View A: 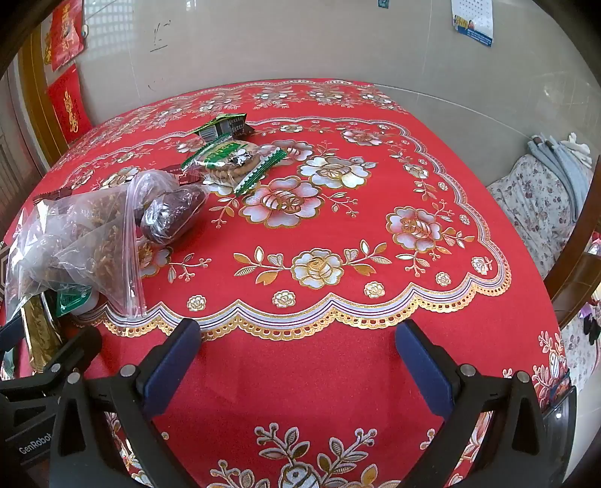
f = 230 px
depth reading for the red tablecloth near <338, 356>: 0.106 m
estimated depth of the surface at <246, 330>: 0.114 m
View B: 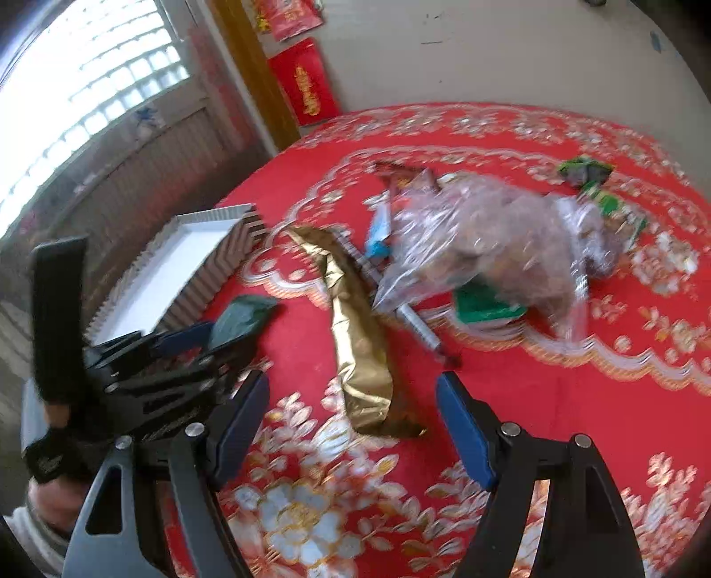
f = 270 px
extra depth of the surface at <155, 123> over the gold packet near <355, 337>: 0.272 m
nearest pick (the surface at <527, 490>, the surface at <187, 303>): the surface at <527, 490>
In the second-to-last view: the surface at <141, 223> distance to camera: 0.126 m
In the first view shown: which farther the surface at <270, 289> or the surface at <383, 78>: the surface at <383, 78>
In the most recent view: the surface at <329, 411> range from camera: 0.147 m
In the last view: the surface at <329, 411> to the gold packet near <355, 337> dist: 0.049 m
